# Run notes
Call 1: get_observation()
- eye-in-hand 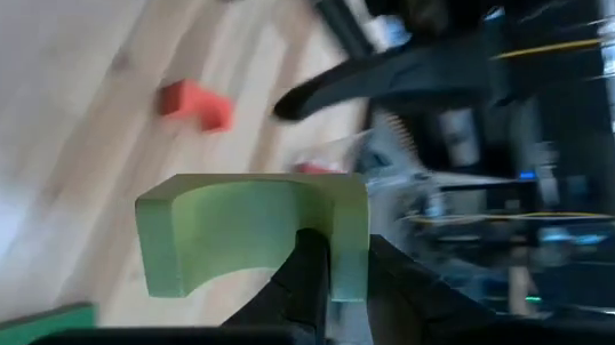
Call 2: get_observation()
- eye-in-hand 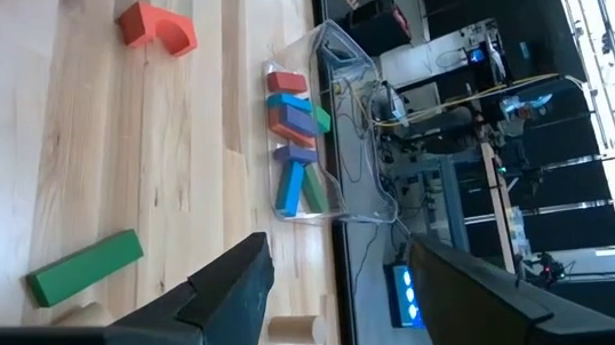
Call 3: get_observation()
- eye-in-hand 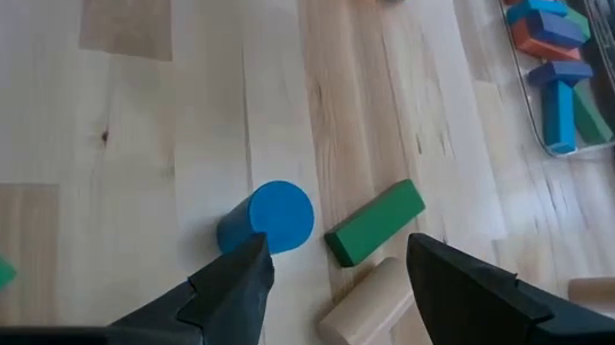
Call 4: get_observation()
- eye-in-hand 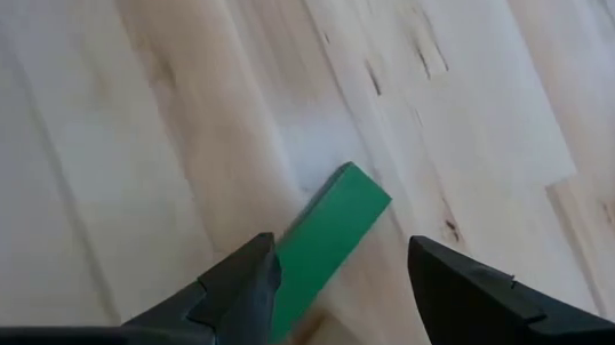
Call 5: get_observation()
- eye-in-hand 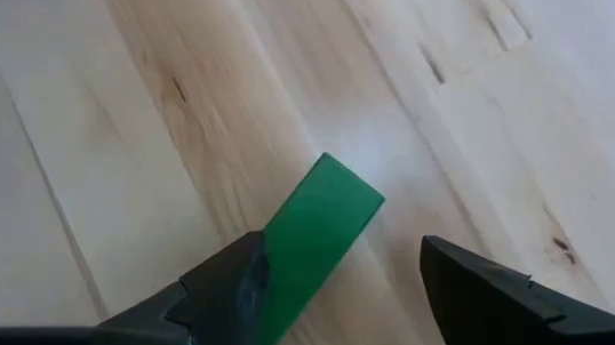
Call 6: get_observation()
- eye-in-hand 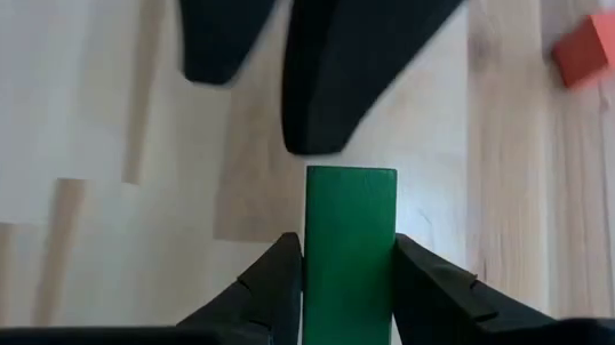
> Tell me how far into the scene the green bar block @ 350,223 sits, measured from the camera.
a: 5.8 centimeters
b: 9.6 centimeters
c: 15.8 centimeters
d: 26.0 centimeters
b: 9.6 centimeters
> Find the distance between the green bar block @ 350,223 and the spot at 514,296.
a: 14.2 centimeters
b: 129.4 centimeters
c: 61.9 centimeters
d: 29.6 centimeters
a: 14.2 centimeters
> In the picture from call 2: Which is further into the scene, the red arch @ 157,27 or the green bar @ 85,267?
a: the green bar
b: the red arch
b: the red arch
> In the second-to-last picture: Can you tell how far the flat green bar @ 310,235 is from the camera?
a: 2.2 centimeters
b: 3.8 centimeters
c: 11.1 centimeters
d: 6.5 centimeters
c: 11.1 centimeters
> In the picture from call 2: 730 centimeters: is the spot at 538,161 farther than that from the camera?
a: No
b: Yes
a: No
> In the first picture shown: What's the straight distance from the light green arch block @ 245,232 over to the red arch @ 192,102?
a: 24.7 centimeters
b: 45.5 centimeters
a: 24.7 centimeters
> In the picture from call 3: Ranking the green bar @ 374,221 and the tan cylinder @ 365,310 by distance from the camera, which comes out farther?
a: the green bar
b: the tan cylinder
a: the green bar
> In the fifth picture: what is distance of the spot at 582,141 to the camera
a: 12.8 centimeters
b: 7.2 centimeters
a: 12.8 centimeters
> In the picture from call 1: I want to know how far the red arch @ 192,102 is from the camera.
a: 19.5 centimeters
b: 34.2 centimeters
b: 34.2 centimeters
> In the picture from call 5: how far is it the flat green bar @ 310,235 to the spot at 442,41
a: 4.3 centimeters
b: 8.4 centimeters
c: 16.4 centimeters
b: 8.4 centimeters
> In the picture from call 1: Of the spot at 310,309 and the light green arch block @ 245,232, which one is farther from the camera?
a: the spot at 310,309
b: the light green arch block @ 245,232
b: the light green arch block @ 245,232
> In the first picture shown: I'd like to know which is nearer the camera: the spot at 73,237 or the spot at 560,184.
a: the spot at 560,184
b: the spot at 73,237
b: the spot at 73,237
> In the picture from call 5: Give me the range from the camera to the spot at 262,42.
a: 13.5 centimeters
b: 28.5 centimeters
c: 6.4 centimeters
a: 13.5 centimeters
